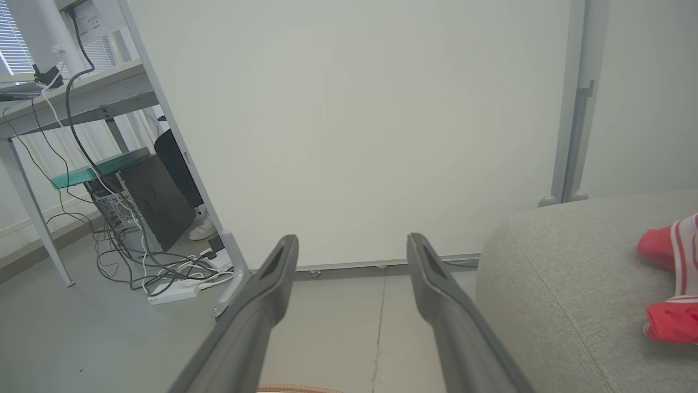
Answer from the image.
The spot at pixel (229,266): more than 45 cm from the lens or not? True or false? true
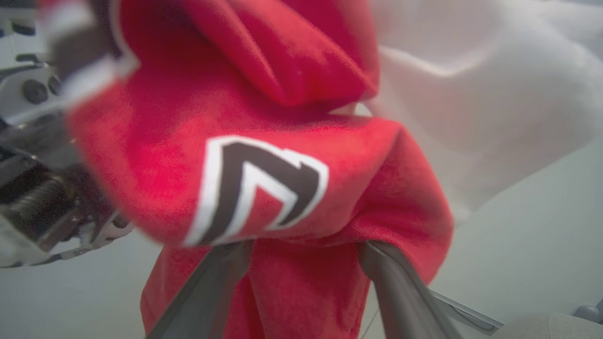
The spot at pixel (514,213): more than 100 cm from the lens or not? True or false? false
